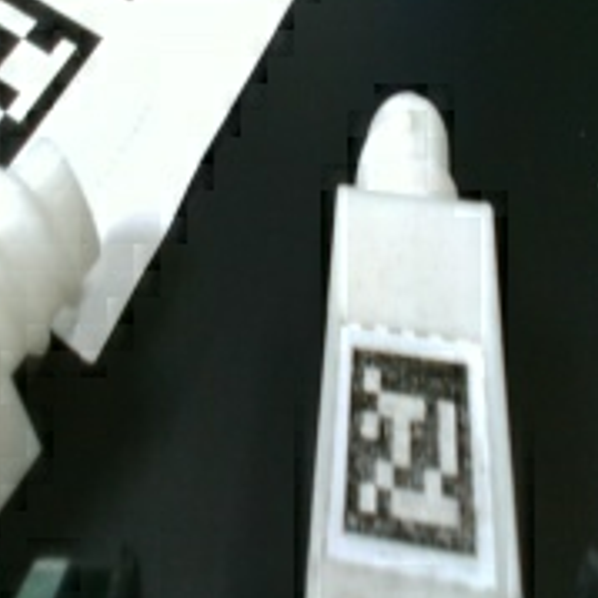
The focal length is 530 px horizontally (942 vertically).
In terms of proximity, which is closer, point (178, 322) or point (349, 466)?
point (349, 466)

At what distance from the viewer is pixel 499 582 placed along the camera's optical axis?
7.3 cm

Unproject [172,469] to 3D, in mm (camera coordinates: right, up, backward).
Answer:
(-28, -21, -117)

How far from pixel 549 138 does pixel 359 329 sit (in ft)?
0.305

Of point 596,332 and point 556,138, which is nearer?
point 596,332

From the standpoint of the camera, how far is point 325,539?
0.253ft

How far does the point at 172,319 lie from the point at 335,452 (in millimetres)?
63

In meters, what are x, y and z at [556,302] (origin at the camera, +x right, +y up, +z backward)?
(0.065, 0.000, -0.130)

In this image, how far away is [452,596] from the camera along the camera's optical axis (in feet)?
0.239

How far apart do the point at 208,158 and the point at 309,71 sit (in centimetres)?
3.7

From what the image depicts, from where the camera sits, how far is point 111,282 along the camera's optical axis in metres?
0.138

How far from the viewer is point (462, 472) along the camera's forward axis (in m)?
0.080

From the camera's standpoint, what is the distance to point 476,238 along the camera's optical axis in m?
0.099

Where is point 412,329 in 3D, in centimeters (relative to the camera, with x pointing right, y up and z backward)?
(2.0, -0.3, -9.1)

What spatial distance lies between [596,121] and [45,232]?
150 millimetres

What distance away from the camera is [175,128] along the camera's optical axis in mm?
160

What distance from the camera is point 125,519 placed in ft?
0.371

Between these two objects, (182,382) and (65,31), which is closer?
(182,382)

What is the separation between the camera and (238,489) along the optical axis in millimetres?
115

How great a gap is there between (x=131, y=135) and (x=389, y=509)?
0.366 ft

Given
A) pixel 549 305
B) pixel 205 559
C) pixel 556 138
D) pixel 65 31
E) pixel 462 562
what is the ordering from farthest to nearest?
pixel 65 31
pixel 556 138
pixel 549 305
pixel 205 559
pixel 462 562

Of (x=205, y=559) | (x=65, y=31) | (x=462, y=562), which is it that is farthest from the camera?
(x=65, y=31)

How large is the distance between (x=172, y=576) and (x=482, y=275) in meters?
0.070
